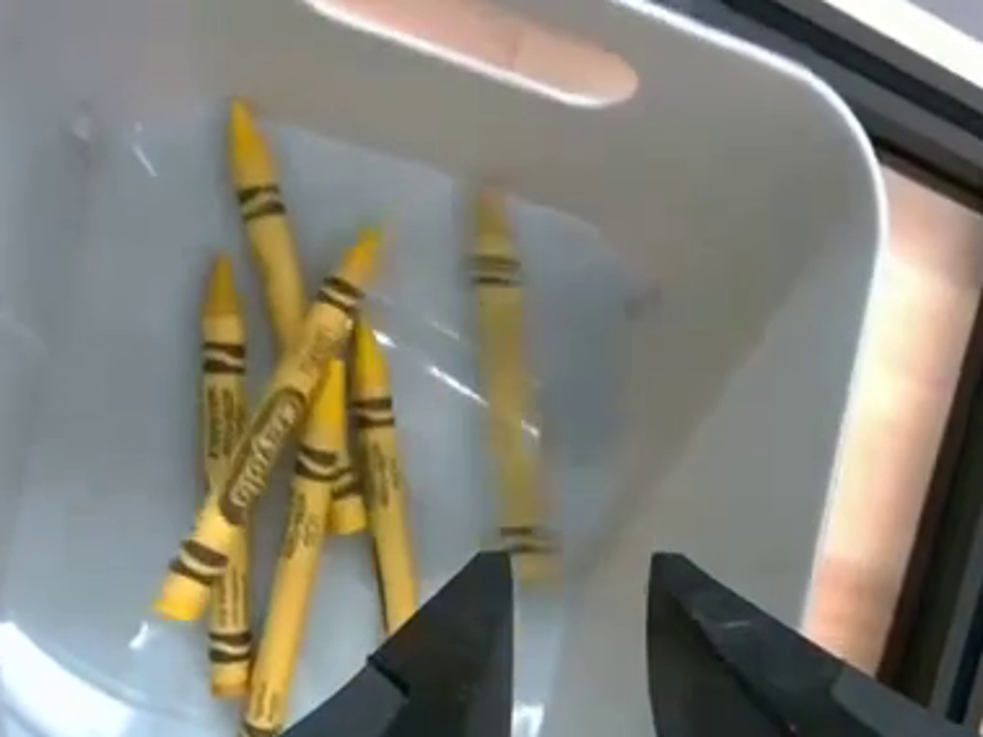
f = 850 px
- How far must the arm move sideways so the gripper is aligned with the white bin seen at [781, 284]? (Unit: cm)
- 4 centimetres to the right
- In the wrist cam view, is the white bin seen at [781, 284] up or down from where the gripper points, and by how much? (Unit: cm)
- 3 centimetres up
- Question for the scene: gripper goes 3.6 centimetres ahead in its facing direction — is the white bin seen at [781, 284] still beyond it?
- yes
